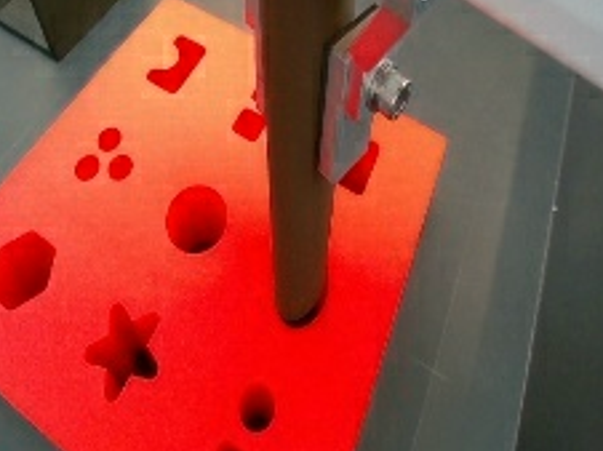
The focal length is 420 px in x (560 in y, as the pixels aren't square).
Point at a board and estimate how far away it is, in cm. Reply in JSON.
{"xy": [57, 180], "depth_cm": 25.0}
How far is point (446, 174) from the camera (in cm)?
32.6
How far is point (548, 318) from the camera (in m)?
0.27
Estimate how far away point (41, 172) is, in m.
0.25
